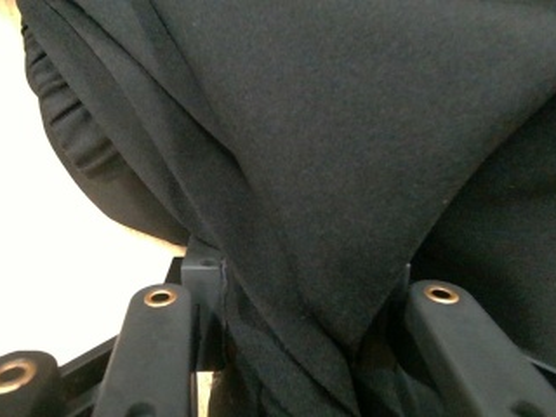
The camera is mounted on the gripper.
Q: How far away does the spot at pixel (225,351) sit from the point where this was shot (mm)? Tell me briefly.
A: 84 millimetres from the camera.
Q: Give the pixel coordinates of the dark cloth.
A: (332,174)
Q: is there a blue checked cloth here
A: No.
